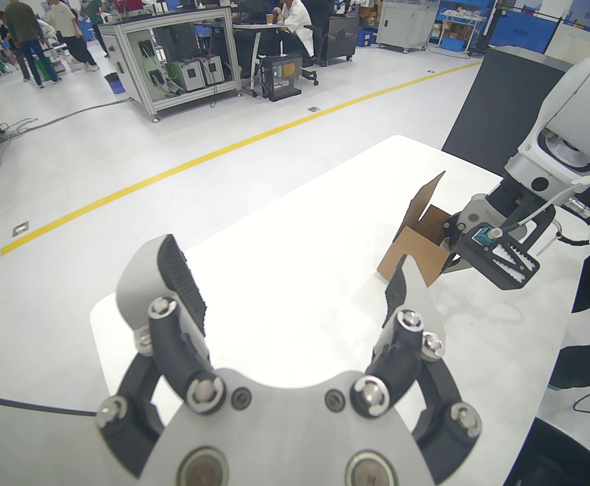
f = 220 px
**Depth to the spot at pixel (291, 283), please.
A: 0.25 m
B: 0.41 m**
B

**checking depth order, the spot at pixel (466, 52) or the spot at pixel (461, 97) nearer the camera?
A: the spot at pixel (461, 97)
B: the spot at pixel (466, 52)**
A

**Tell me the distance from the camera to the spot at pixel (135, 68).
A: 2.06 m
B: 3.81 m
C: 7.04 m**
A

